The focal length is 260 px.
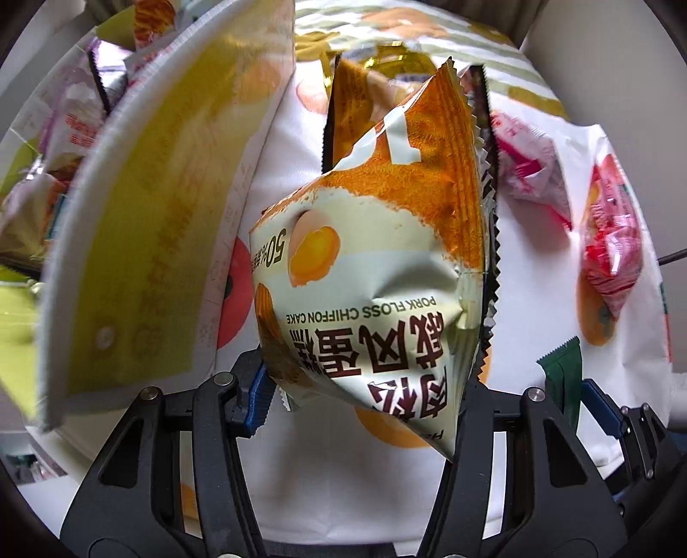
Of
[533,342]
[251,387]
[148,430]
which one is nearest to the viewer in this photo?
[148,430]

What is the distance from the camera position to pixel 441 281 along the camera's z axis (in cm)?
6.0

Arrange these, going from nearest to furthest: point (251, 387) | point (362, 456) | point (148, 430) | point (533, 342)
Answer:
point (148, 430) < point (251, 387) < point (362, 456) < point (533, 342)

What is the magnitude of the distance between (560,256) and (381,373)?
0.231 meters

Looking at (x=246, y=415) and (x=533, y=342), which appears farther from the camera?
(x=533, y=342)

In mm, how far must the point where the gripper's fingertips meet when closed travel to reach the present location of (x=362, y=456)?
85

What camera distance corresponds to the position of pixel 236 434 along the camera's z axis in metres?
0.064

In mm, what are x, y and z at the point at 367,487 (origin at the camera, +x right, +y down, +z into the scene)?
(15, 142, 122)

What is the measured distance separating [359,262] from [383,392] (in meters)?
0.032

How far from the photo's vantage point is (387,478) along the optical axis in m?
0.125

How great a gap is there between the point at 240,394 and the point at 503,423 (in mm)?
87

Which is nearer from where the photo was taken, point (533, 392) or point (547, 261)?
point (533, 392)

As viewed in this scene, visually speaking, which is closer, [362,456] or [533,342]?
[362,456]

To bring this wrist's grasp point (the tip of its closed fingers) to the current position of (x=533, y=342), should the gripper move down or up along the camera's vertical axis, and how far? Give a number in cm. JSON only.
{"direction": "down", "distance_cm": 2.6}

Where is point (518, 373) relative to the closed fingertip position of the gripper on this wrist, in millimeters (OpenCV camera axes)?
(130, 46, 20)

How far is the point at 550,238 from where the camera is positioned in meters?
0.188

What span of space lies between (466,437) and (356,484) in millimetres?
120

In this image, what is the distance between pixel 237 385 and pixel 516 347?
184 millimetres

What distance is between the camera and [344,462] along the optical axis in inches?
5.05

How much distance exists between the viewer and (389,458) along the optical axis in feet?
0.430

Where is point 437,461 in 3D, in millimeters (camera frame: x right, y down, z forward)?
(63, 132, 131)

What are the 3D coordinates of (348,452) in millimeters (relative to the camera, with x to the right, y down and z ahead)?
(3, 115, 131)

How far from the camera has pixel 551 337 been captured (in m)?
0.160

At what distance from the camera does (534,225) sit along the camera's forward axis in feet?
0.628

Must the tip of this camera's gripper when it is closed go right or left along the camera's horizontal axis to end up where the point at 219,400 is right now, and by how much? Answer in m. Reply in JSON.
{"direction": "left", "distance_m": 0.038}

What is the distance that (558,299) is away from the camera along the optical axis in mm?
170
